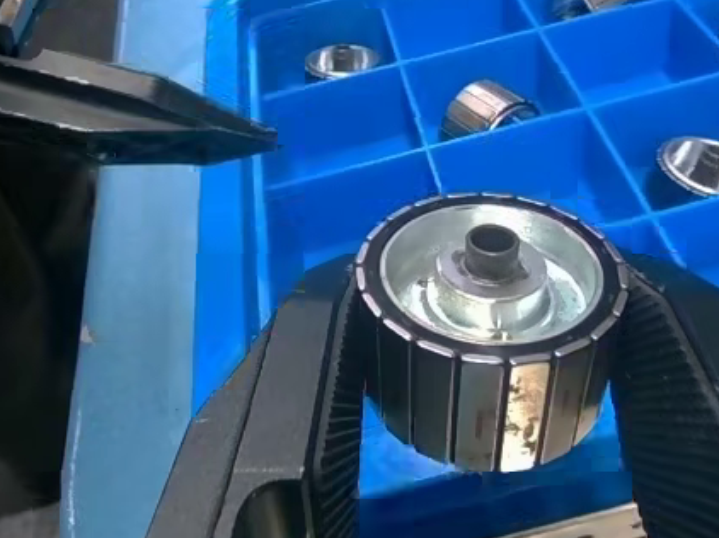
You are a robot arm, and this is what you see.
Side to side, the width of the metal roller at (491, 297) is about 3 cm.
